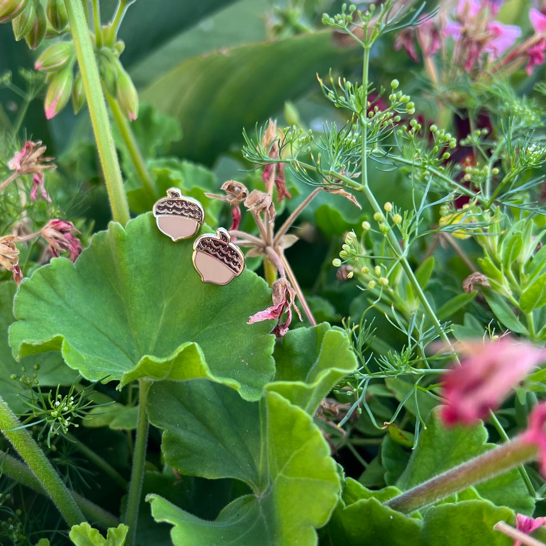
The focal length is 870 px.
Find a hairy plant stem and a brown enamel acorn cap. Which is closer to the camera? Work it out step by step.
Hairy plant stem: at (465, 476), depth: about 18.1 cm
Brown enamel acorn cap: at (178, 207), depth: about 23.7 cm
Depths: 18.1 < 23.7
Closer: hairy plant stem
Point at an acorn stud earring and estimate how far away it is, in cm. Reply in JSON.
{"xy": [217, 257], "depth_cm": 23.0}
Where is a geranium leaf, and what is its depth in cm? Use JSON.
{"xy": [145, 314], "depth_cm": 24.0}
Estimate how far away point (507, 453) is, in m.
0.169
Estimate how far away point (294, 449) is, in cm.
19.6
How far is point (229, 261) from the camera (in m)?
0.229
